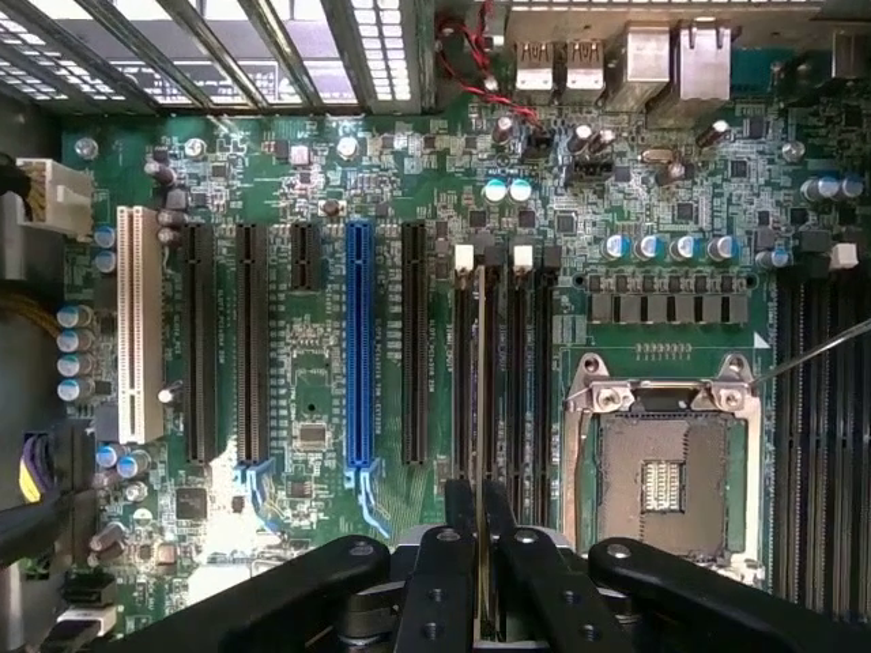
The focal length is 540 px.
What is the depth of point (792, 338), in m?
0.204
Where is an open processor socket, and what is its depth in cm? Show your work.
Position in the image: (668, 475)
Endpoints: (564, 468), (758, 468)
Size in pixels = 758 - 564 = 194 px
True size ~ 7.6 cm
Depth = focal length * true size / size in pixels = 540 * 7.6 / 194 = 21.2 cm
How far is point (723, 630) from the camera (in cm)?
8.2
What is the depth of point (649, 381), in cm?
20.2
